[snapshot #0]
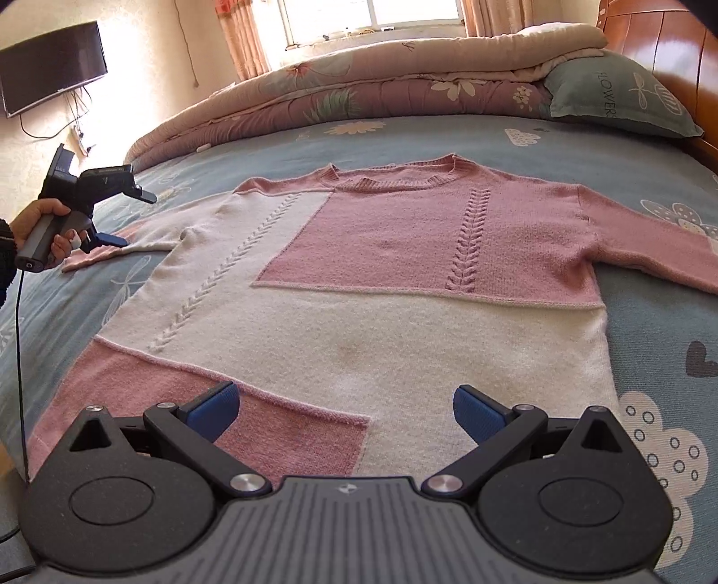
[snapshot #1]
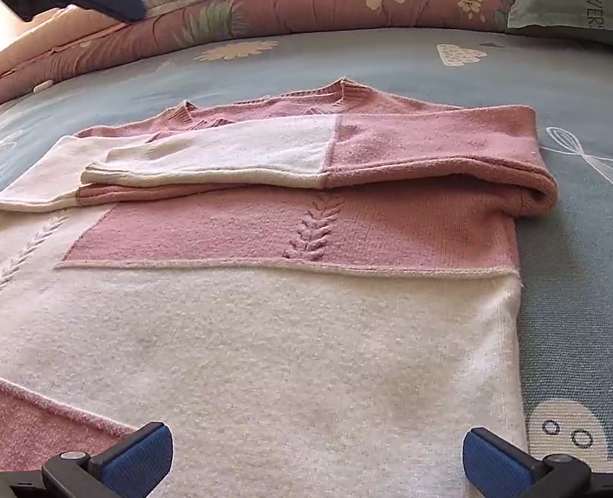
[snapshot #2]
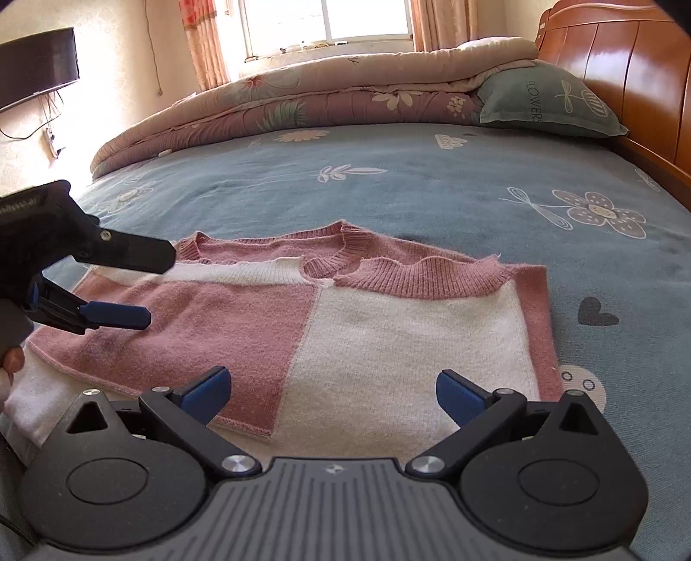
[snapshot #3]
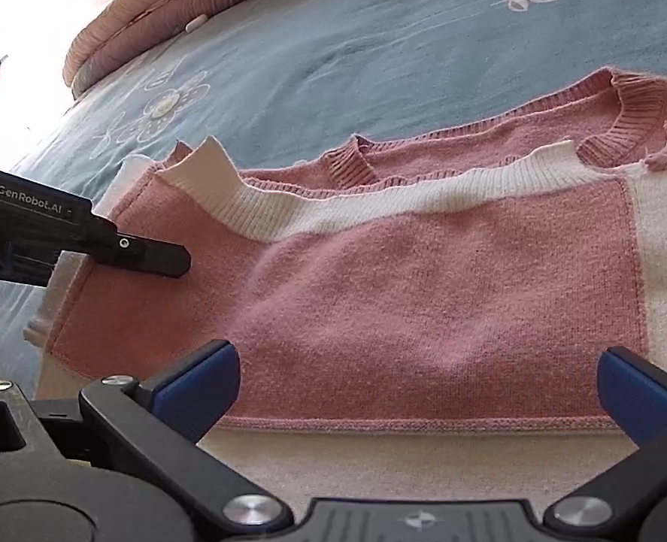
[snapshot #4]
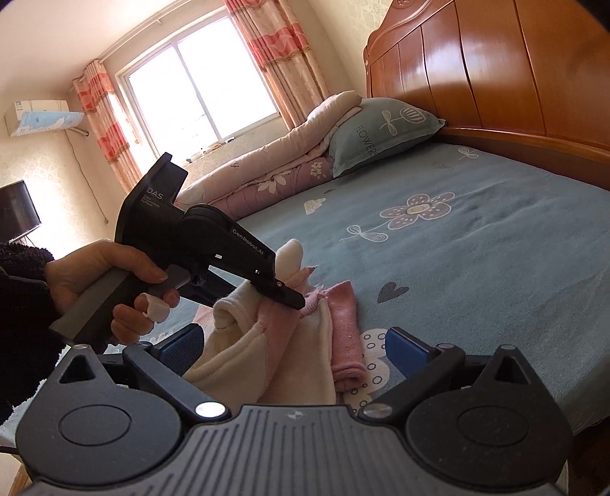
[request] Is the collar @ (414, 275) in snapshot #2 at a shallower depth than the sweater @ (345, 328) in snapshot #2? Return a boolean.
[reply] false
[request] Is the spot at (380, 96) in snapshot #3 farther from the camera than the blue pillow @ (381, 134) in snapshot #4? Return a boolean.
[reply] false
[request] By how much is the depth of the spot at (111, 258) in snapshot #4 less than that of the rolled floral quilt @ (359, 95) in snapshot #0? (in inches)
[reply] 24.7 inches
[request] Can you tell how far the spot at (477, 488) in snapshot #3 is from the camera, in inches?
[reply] 7.2 inches
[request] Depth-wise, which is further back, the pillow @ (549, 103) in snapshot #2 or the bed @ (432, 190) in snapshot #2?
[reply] the pillow
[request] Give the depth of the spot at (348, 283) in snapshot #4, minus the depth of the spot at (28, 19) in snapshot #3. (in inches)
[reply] -56.6 inches
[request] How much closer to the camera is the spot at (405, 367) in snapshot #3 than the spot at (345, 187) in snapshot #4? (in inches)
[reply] 25.1 inches
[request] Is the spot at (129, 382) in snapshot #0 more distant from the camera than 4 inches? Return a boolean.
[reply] true
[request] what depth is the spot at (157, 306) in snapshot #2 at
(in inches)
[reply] 9.6 inches
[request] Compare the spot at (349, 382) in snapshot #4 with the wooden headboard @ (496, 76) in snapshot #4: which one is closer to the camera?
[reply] the spot at (349, 382) in snapshot #4
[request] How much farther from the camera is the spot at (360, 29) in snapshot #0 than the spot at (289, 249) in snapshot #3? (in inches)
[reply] 60.6 inches
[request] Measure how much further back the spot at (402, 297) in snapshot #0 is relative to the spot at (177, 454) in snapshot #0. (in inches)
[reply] 6.8 inches
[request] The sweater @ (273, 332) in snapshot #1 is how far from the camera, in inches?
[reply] 7.9 inches
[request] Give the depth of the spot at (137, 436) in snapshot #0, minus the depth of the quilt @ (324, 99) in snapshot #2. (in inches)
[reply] -30.0 inches
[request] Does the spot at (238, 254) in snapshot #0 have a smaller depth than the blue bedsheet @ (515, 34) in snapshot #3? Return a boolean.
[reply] true
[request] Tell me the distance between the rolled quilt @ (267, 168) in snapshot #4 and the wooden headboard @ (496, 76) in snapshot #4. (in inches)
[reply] 34.4 inches
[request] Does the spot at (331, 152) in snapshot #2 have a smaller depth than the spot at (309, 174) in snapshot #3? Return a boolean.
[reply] false
